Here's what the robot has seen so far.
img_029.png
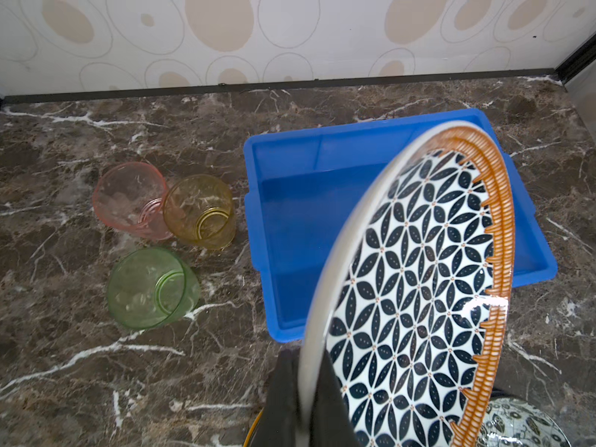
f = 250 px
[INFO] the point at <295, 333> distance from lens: 10.5 in
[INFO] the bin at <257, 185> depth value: 12.4 in
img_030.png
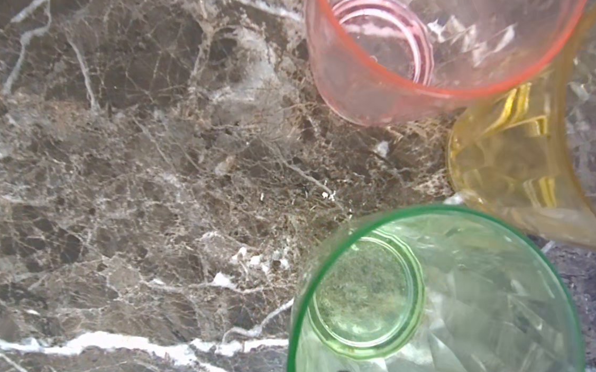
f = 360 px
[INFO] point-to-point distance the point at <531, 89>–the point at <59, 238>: 8.3 in
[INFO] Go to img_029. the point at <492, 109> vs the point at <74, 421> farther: the point at <492, 109>
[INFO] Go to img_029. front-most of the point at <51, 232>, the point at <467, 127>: the point at <467, 127>
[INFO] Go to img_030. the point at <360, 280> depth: 7.0 in
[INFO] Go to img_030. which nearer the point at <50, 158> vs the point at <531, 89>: the point at <531, 89>
